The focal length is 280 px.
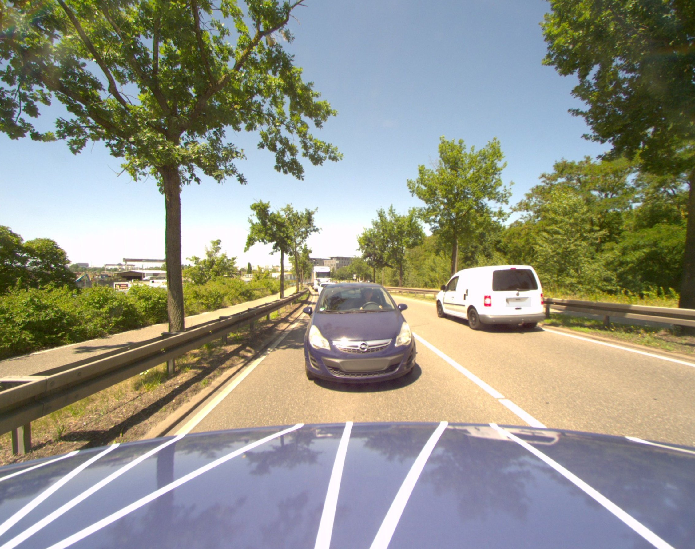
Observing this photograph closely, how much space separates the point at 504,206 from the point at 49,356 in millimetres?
18388

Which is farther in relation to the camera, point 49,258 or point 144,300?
point 49,258

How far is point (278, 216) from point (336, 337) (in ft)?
46.5

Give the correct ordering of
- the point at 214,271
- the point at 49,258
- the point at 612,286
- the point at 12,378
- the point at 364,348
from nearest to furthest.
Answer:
the point at 364,348
the point at 12,378
the point at 49,258
the point at 612,286
the point at 214,271

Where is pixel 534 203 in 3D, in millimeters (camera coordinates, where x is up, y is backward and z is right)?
(6140, -24316, 16213)

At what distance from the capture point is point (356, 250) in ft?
138

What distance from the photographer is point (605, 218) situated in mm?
21304

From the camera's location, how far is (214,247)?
904 inches

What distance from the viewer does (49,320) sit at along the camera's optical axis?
6.10m

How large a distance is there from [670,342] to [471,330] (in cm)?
406

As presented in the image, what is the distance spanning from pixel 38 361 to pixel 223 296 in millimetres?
11270

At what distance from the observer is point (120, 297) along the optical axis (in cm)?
849

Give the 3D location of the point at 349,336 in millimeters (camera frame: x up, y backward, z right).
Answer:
(-888, -3952, 28)

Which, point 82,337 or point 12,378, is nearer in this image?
point 12,378

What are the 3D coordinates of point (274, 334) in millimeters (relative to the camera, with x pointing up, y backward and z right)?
(-1790, -8331, -2171)

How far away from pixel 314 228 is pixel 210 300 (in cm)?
1749

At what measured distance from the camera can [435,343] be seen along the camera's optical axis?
23.0ft

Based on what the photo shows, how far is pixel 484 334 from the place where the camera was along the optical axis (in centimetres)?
785

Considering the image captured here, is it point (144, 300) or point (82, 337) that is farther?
point (144, 300)

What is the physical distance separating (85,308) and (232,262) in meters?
15.6

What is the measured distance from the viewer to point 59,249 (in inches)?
487

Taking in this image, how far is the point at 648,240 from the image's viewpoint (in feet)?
50.4

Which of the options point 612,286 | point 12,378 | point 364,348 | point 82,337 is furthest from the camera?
point 612,286
